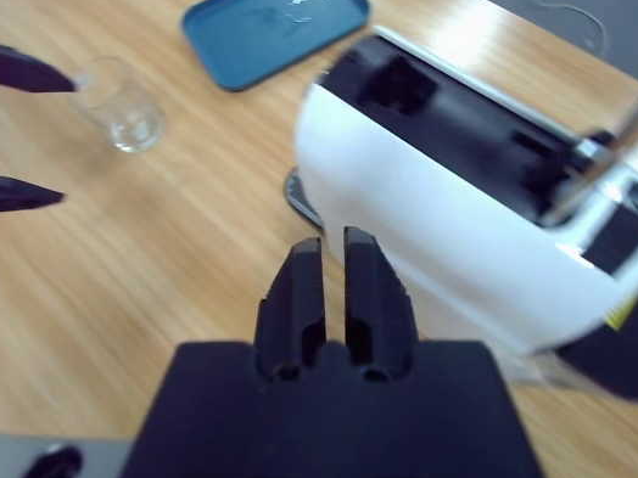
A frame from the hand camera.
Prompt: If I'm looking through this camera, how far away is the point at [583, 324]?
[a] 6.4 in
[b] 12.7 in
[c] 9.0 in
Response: a

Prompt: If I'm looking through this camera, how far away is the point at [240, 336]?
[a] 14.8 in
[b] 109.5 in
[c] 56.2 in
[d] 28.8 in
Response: a

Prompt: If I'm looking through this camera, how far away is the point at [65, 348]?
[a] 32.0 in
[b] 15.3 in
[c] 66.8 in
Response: b

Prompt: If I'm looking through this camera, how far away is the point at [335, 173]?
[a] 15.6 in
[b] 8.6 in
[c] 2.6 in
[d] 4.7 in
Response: b

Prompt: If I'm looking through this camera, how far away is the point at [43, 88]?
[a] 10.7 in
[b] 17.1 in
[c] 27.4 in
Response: a

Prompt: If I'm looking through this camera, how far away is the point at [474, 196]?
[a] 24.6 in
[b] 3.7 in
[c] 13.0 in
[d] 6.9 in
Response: d

